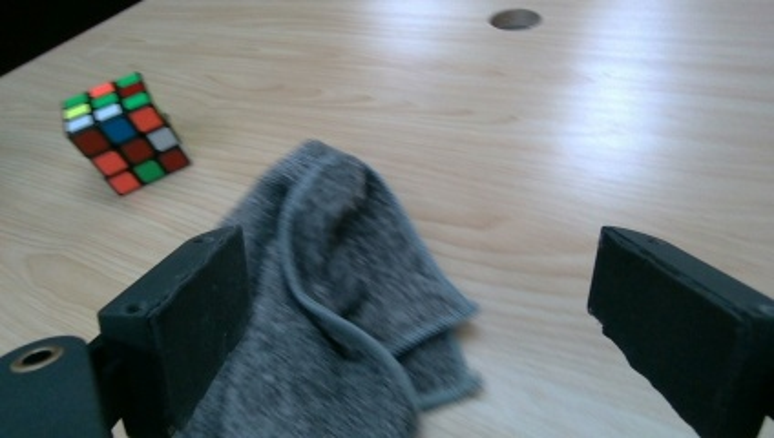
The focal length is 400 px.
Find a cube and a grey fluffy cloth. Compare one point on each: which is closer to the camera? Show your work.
Cube: pixel (119, 132), depth ≈ 26.4 cm
Grey fluffy cloth: pixel (345, 360), depth ≈ 18.1 cm
Depths: 18.1 < 26.4
Answer: grey fluffy cloth
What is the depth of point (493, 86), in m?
0.32
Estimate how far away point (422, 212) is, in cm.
24.2
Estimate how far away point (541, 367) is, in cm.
17.4
